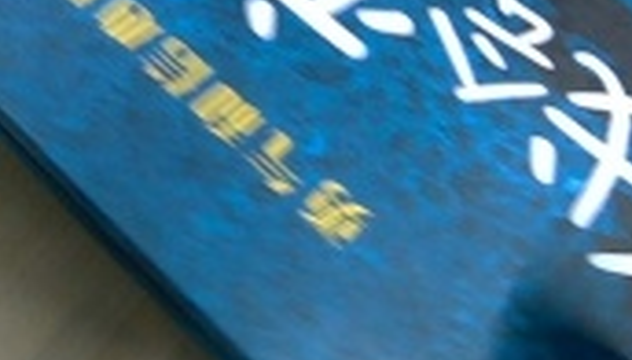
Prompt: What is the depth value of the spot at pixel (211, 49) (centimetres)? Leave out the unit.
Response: 10.7

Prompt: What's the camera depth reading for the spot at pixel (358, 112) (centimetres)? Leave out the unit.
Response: 10.8

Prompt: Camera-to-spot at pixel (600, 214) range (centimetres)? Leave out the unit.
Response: 11.1

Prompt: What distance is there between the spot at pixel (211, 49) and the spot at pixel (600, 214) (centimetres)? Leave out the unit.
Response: 5.6

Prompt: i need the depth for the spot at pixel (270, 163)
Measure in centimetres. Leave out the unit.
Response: 10.0

